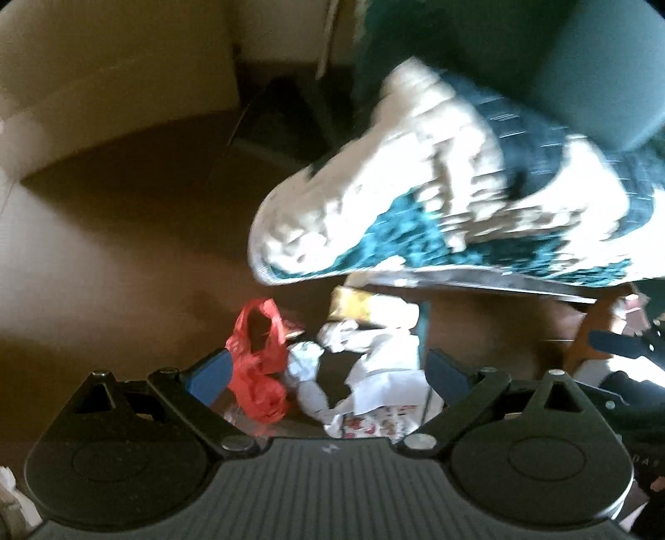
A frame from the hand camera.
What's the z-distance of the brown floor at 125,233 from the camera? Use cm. Maybe 52.3 cm.
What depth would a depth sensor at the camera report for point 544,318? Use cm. About 53.7 cm.
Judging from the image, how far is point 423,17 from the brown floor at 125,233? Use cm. Approximately 61.4 cm.
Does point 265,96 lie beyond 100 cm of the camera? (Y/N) N
